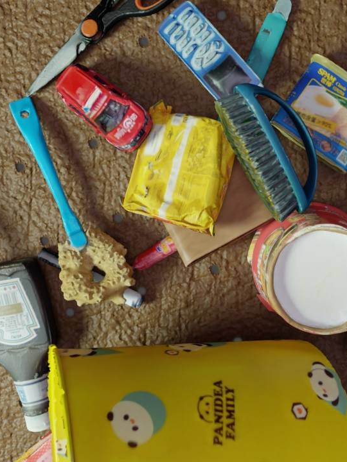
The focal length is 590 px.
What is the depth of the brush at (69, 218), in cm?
64.6
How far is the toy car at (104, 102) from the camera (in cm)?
62.0
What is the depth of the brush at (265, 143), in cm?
58.1
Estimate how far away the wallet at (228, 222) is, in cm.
64.0
